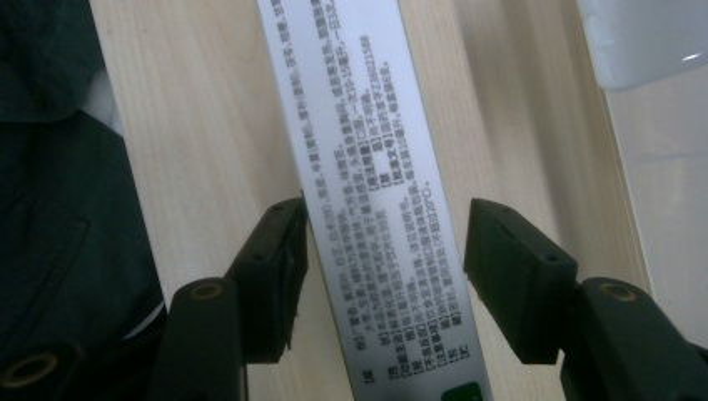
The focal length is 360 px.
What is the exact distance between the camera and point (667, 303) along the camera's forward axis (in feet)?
0.541

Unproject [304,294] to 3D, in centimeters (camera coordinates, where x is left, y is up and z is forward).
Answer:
(2.1, -4.1, 16.1)

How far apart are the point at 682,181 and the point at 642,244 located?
0.110 ft

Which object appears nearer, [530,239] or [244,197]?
[530,239]

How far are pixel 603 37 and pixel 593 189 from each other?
79 mm

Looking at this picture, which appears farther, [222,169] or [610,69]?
[222,169]

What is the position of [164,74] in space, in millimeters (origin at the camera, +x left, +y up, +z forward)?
(83, 56, 159)

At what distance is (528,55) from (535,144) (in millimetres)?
40

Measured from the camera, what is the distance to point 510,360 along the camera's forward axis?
0.164 m

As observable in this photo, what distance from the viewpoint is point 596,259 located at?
164mm

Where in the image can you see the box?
[359, 126]

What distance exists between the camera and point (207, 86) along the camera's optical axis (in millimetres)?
159

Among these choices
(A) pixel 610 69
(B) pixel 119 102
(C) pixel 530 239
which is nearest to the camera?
(C) pixel 530 239

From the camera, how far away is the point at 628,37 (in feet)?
0.340

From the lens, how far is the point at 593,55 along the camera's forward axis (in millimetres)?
109

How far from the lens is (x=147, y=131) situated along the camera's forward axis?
159 millimetres

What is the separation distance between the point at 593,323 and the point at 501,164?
11.2cm

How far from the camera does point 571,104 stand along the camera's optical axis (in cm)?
16.2
